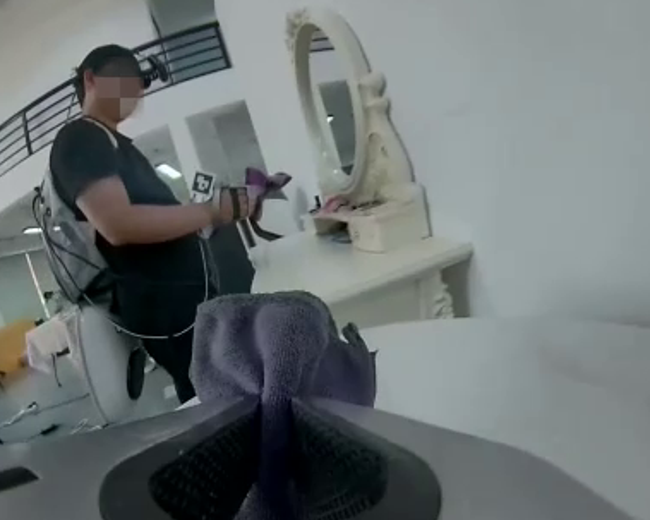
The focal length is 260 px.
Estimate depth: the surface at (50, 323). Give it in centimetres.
160.1 cm, roughly.
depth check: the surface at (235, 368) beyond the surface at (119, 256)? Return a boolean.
false
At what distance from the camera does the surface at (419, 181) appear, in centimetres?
62.1 cm, roughly.
